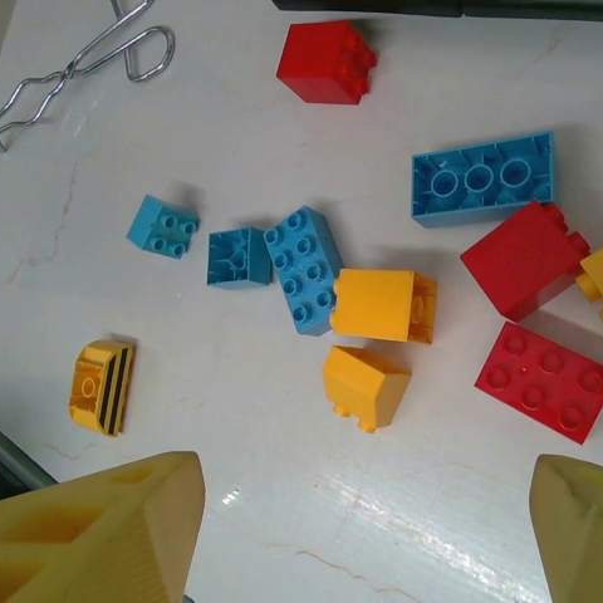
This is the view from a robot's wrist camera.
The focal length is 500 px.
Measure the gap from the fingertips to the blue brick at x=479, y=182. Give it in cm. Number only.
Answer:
17.1
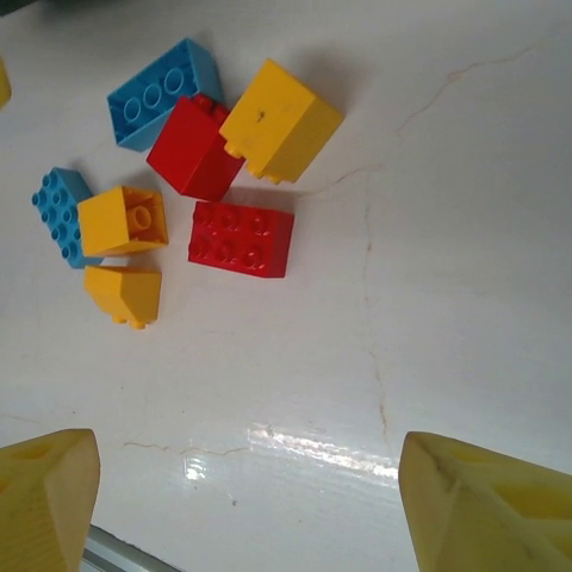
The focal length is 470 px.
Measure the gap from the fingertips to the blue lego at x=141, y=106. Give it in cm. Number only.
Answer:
21.6
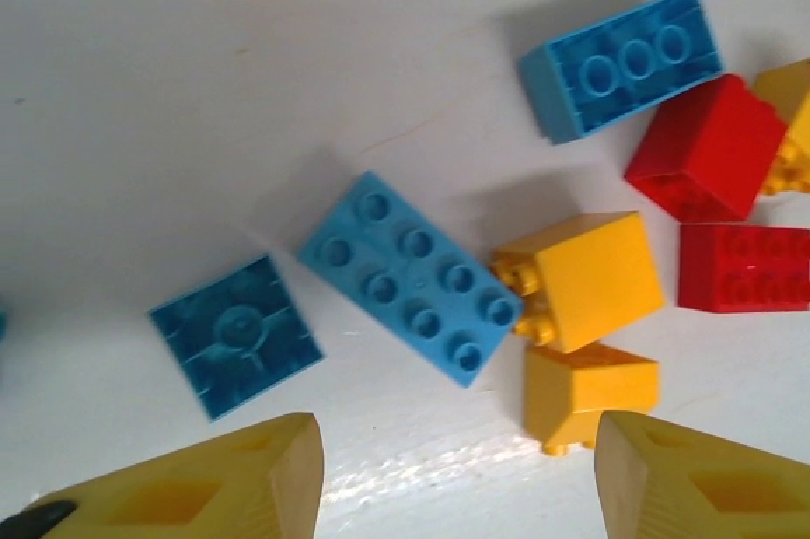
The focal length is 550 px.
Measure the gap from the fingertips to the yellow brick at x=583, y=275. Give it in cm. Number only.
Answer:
8.1
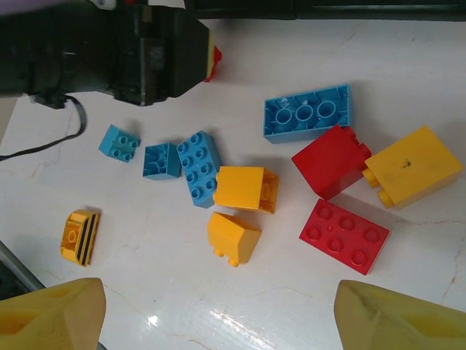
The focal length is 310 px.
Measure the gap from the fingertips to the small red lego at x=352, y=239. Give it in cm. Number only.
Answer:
13.2
